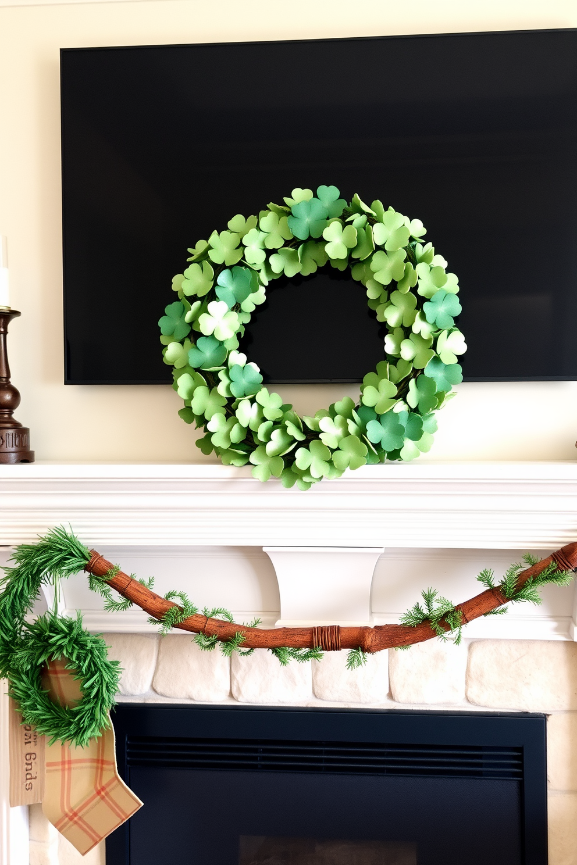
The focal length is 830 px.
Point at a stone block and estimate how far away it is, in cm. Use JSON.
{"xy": [269, 679], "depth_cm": 170.6}
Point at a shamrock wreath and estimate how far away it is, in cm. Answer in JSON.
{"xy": [392, 300], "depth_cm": 152.8}
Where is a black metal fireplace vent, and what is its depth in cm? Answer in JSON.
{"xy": [323, 757], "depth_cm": 170.2}
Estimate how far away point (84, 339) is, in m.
1.676
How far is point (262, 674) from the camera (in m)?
1.708
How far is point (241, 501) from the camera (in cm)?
154.7
